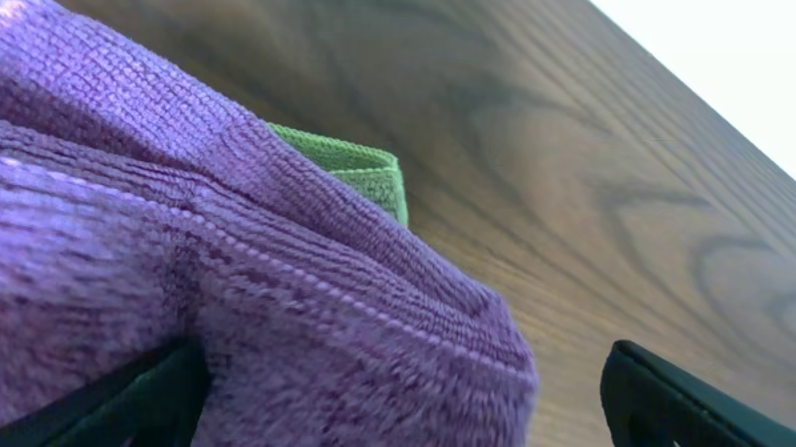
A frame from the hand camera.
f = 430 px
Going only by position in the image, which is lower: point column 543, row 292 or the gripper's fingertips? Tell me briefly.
The gripper's fingertips are lower in the image.
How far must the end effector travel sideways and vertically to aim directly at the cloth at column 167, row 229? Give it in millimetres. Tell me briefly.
That's 49 millimeters left and 28 millimeters up.
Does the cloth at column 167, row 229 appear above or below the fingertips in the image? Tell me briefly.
In the image, the cloth at column 167, row 229 is above the fingertips.
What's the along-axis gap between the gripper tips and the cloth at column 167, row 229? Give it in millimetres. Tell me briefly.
The cloth at column 167, row 229: 10 millimeters.
